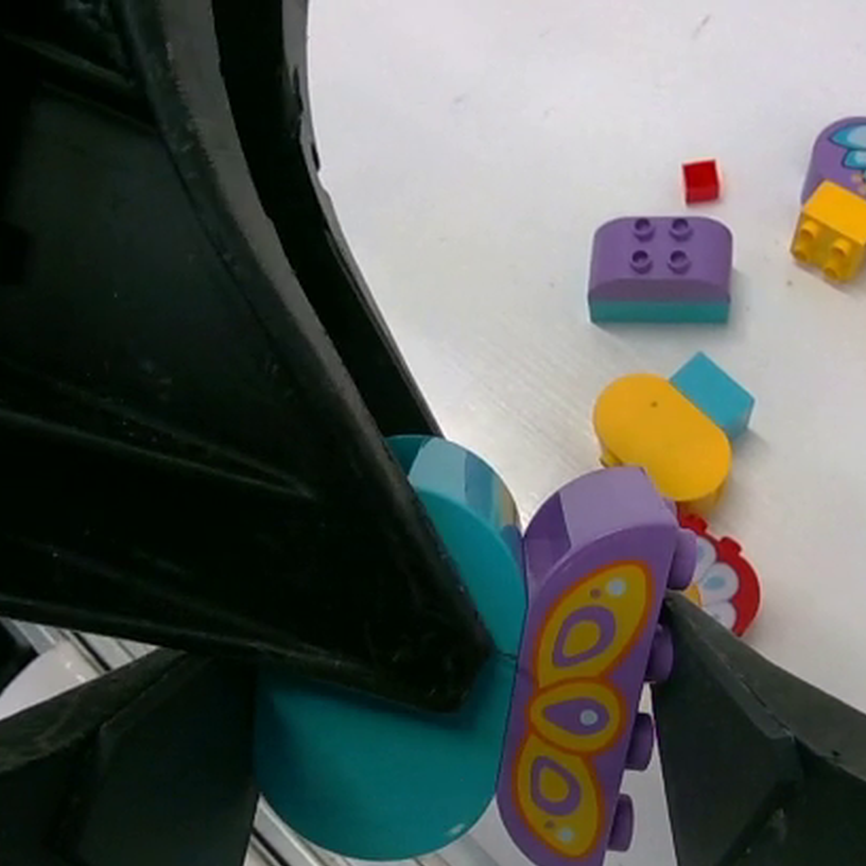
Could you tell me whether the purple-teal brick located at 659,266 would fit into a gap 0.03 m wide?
no

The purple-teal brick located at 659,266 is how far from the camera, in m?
0.356 m

